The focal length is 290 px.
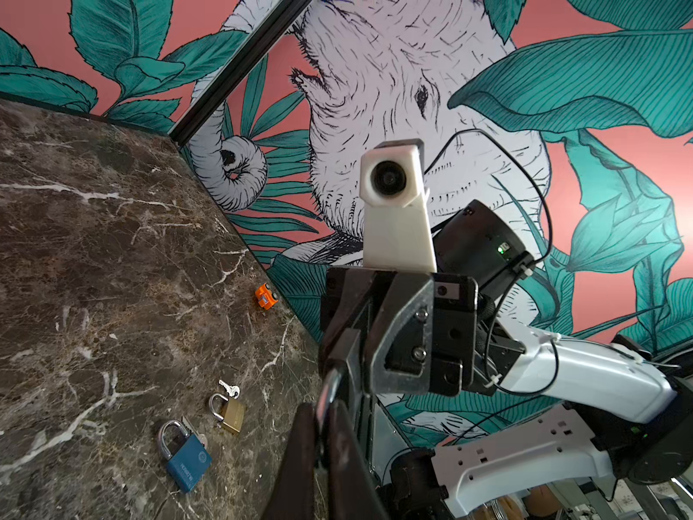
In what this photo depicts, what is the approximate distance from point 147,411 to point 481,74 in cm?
74.0

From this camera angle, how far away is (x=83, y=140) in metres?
0.402

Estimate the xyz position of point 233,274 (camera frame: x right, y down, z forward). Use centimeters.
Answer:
(-22.0, 2.4, 54.1)

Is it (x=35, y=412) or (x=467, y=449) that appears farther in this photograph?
(x=467, y=449)

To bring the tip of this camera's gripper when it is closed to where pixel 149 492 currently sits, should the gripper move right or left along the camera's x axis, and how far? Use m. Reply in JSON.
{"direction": "left", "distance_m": 0.170}

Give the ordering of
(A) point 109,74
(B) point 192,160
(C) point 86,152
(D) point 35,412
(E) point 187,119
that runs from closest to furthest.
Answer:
(D) point 35,412, (C) point 86,152, (A) point 109,74, (E) point 187,119, (B) point 192,160

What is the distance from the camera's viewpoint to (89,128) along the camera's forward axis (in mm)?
424

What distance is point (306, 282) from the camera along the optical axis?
73.1cm

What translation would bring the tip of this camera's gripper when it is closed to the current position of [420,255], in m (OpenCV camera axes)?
(0.058, -0.051, 0.108)

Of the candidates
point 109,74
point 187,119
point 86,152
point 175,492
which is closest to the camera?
point 175,492

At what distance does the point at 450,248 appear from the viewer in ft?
0.842

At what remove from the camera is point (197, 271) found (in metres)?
0.463

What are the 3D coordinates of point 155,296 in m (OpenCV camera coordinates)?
(-0.257, 0.045, 0.369)

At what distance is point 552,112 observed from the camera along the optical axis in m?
0.586

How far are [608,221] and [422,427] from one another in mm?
590

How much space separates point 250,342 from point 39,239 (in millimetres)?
299

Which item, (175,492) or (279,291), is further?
(279,291)

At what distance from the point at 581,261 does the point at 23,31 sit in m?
0.979

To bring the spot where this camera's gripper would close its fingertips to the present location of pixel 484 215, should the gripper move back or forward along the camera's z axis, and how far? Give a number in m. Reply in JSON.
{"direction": "forward", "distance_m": 0.159}

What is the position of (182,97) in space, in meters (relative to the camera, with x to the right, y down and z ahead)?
(-0.367, -0.337, 0.605)

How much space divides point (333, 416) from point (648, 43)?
79.6 centimetres

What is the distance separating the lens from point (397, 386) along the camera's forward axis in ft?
0.491

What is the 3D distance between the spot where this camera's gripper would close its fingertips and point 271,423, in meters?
0.387

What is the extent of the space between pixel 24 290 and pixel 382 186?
340mm

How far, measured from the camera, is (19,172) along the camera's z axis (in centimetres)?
29.8

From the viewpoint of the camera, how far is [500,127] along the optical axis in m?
0.604

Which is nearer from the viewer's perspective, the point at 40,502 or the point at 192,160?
the point at 40,502
